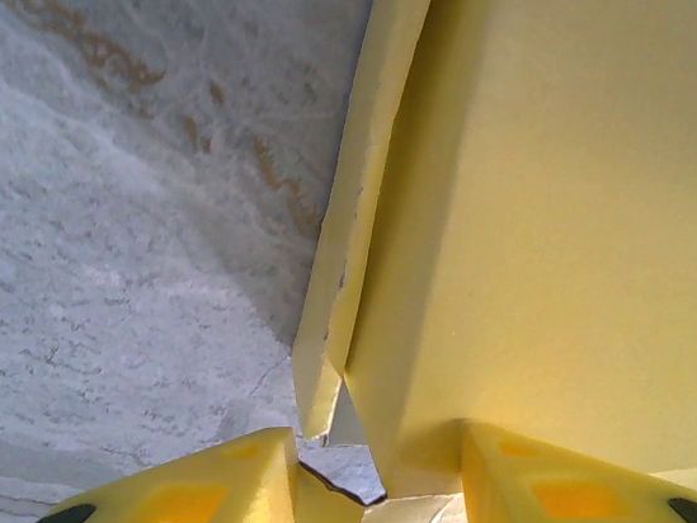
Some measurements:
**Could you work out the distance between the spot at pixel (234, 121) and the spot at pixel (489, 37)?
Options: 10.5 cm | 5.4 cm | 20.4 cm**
5.4 cm

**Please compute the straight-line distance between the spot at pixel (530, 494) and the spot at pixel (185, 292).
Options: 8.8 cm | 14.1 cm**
8.8 cm

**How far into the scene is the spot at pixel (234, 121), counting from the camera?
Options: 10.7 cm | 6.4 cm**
10.7 cm

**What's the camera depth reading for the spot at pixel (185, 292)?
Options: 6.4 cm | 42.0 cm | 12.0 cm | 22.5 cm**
12.0 cm

